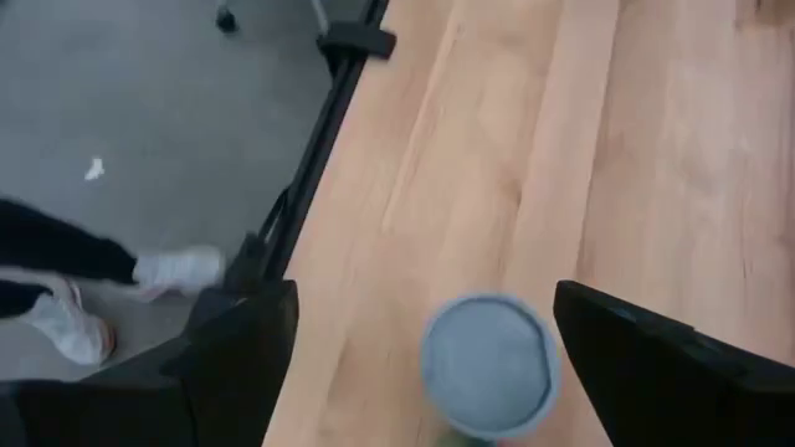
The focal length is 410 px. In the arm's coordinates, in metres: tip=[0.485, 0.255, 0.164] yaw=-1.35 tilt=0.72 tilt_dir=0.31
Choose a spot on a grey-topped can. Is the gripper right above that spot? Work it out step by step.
Grey-topped can: at (488, 365)
Going straight down, the gripper lands at: (431, 328)
Offset right in the picture ≈ 0.025 m
Offset up in the picture ≈ -0.015 m
Picture right, in the arm's axes = (cos(yaw), sin(yaw)) = (cos(-1.35), sin(-1.35)) = (0.219, -0.976)
Picture up, in the arm's axes = (-sin(yaw), cos(yaw)) = (0.976, 0.219)
Move = offset right * picture right + offset up * picture up = 0.025 * (0.219, -0.976) + (-0.015) * (0.976, 0.219) = (-0.009, -0.028) m
Target = tip + move = (0.485, 0.255) + (-0.009, -0.028) = (0.476, 0.227) m
Length of the move = sqrt((-0.009)^2 + (-0.028)^2) = 0.029 m
Lined up (within 0.02 m)? 0.029 >= 0.02, so no
